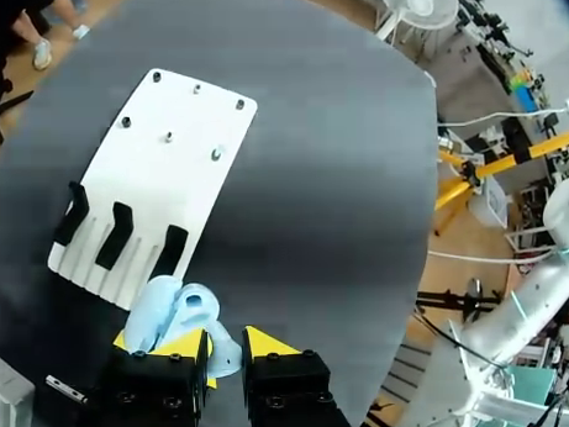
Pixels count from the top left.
What's the range from the camera to the open blue earbud case seen at (172,310)? A rough figure will do.
Approx. 12 centimetres

So which is further, pixel (417,418) or pixel (98,196)?
Pixel (417,418)

How far from the camera would you say pixel (26,298) is? A rough figure will do.
Approx. 19 centimetres

Pixel (283,99) is how far from the camera? A rough figure will do.
Approx. 35 centimetres

What's the distance to pixel (282,43) from the camera position? A rough figure will do.
Approx. 38 centimetres

Work out how far pixel (330,265) is from the camera's viewpoint. A rough figure will do.
Approx. 32 centimetres

